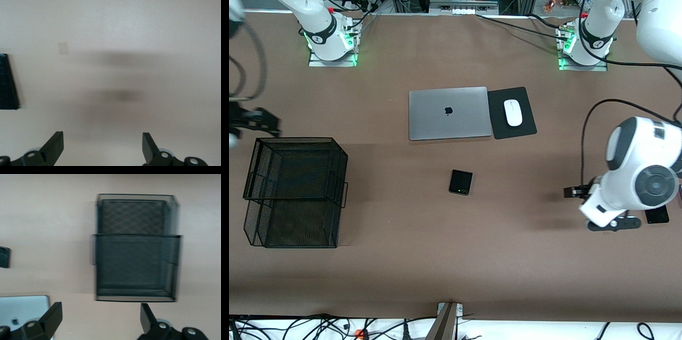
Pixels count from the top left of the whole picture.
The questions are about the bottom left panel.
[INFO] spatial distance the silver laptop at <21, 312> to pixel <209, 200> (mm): 881
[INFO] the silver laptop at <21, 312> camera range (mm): 564
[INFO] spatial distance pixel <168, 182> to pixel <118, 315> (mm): 563
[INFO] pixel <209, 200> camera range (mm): 497
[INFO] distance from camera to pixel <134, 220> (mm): 509
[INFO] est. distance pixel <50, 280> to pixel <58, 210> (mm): 283
